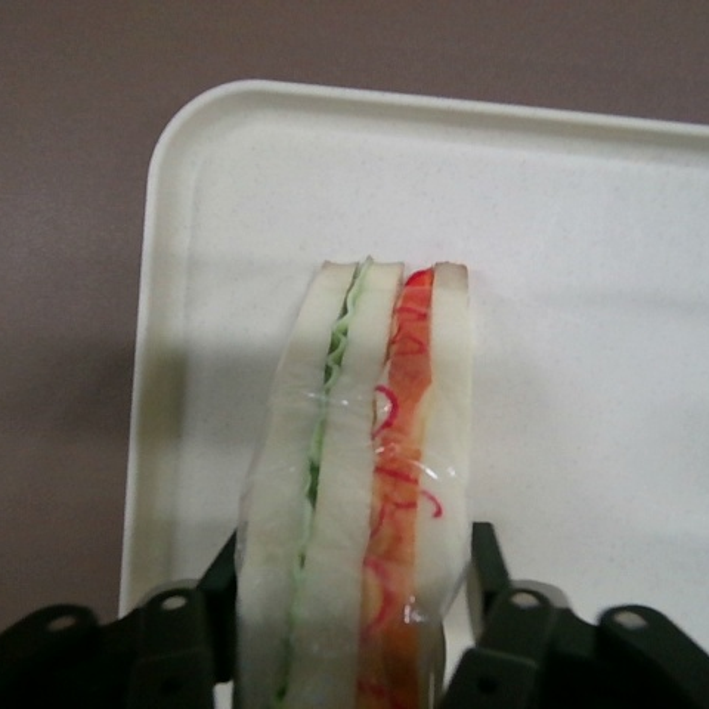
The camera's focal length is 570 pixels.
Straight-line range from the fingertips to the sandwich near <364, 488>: 0.047 m.
